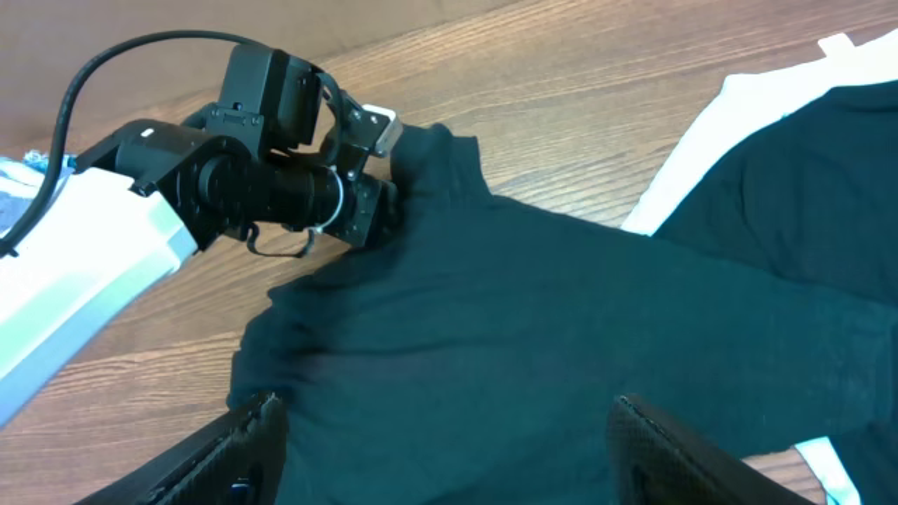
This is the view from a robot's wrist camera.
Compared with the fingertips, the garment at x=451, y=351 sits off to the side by four millimetres to the right.
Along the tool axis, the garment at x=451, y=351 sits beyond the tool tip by three hundred four millimetres.
